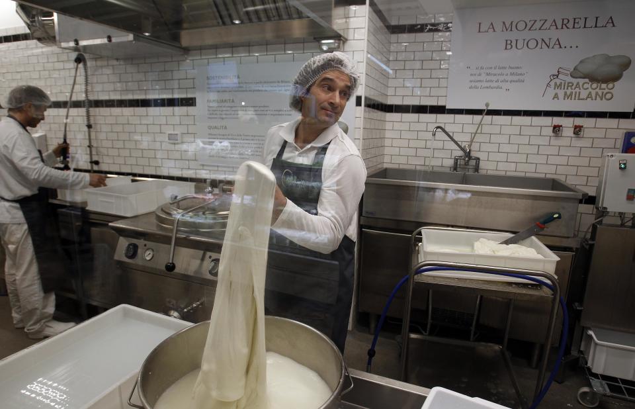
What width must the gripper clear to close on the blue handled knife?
About 4 centimetres.
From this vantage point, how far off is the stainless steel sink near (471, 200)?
About 229 centimetres.
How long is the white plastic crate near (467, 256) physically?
About 57 centimetres.
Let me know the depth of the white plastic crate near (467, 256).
About 170 centimetres.
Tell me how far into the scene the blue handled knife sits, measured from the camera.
About 187 centimetres.
